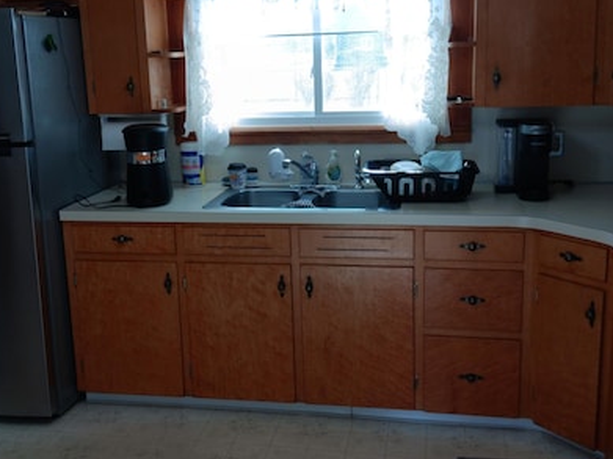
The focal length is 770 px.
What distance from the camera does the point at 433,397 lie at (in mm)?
3021

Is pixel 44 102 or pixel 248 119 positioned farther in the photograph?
pixel 248 119

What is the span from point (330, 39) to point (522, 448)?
1849 mm

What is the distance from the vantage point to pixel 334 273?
2971 millimetres

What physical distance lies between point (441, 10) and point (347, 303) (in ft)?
4.13

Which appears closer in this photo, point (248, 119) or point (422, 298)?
point (422, 298)

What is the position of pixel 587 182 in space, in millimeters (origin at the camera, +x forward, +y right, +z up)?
(3300, 1190, 201)

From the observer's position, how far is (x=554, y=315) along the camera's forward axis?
109 inches

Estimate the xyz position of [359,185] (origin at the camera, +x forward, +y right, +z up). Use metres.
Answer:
(3.34, 0.23, 0.19)

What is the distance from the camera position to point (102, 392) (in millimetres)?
3279

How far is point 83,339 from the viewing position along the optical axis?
3.21 m

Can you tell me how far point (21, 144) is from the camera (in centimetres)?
286

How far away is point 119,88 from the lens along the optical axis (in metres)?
3.22

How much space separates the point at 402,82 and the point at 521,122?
0.52 metres

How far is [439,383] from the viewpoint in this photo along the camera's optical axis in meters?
3.00

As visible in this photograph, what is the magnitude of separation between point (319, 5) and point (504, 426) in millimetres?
1896

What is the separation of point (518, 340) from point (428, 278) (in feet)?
1.32

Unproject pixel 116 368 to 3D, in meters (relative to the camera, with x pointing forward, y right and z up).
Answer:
(3.22, -0.80, -0.59)

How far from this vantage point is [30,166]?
9.48ft

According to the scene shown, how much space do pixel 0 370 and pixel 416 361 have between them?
5.48 feet
